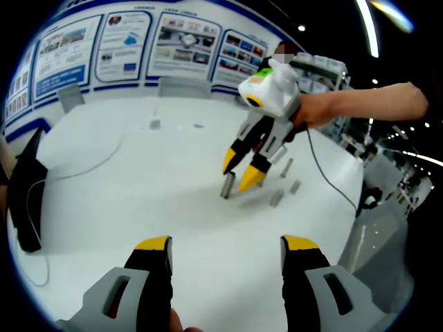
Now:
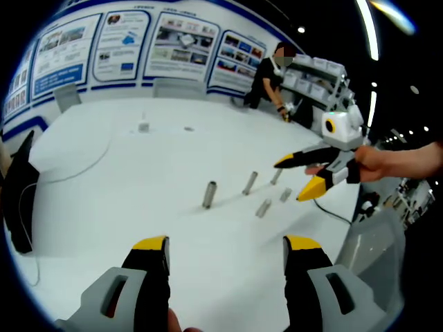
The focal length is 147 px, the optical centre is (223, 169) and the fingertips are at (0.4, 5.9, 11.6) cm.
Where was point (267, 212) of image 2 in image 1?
[279, 203]
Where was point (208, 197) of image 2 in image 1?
[226, 188]
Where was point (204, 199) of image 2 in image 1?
[222, 191]
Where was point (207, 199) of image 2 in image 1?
[225, 191]
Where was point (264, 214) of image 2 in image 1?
[276, 205]
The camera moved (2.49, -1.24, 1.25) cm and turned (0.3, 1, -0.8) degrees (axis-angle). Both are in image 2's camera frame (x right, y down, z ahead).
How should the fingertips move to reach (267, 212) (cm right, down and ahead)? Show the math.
Match in image 1: (279, 203)
Lens distortion: small
Without the rotation = (279, 203) rotated by (-0.3, -1, 0.8) degrees = (276, 204)
Disparity in x = 276 - 267 = 9 px, too small to triangulate
Depth by eye ~ 28.9 cm
Right of the camera ~ 9.0 cm
Down from the camera ~ 9.0 cm
From the fingertips = (right, down, depth) - fingertips = (9.0, 9.0, 28.9) - (0.4, 5.9, 11.6) = (8.6, 3.1, 17.3) cm
Would the fingertips close on that exact spot? no
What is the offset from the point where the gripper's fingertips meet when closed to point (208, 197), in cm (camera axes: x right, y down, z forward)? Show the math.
Match in image 1: (226, 188)
Lens distortion: small
Without the rotation = (226, 188) rotated by (-0.3, -1, 0.8) degrees = (223, 189)
Disparity in x = 223 - 208 = 15 px
Pixels from centre = 223 - 223 = 0 px
Depth = (focal length * move right - pixels from centre * move ahead) / disparity = (147 * 2.49 - 0 * 1.25) / 15 = (366.03 - 0) / 15 = 366.03 / 15 = 24.4 cm
Right of the camera = (x - centre x) * depth / focal length = (208 - 223) * 24.4 / 147 = -2.5 cm
Down from the camera = (y - centre y) * depth / focal length = (197 - 169) * 24.4 / 147 = 4.6 cm
From the fingertips = (right, down, depth) - fingertips = (-2.5, 4.6, 24.4) - (0.4, 5.9, 11.6) = (-2.9, -1.3, 12.8) cm
Would the fingertips close on that exact spot? no
